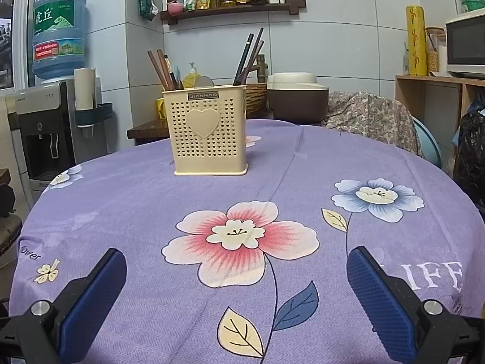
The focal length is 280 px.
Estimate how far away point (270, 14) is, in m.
1.277
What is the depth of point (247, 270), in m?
0.245
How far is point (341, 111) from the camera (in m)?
0.993
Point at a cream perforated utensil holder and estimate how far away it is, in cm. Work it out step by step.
Pixel: (207, 119)
Opposite edges: (169, 132), (245, 130)
Size in the image = sqrt((245 - 169)^2 + (132 - 130)^2) = 76 px
Actual size: about 13.3 cm
Distance from the camera = focal length * actual size / size in the image = 280 * 13.3 / 76 = 49.0 cm
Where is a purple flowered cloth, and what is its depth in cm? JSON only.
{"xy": [236, 345], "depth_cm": 16.3}
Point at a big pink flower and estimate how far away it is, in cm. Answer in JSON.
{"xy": [229, 244], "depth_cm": 28.6}
